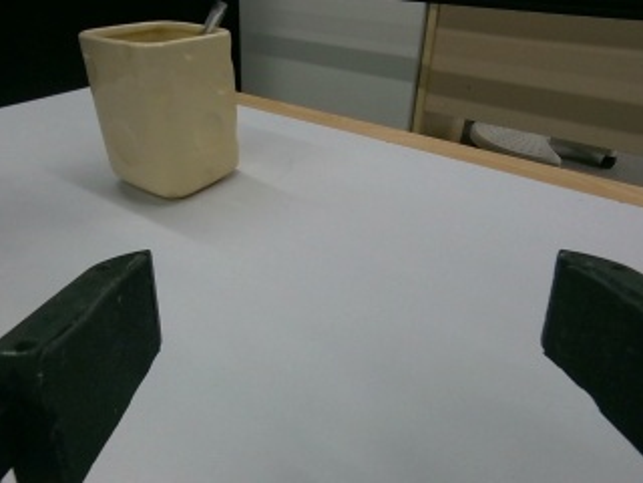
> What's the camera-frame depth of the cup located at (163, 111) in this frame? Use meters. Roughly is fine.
Somewhere near 0.28 meters.
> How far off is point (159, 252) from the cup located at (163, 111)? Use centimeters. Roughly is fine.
Close to 9 centimeters.
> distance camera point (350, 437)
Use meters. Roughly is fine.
The depth is 0.17 meters.
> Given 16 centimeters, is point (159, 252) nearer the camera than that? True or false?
False.
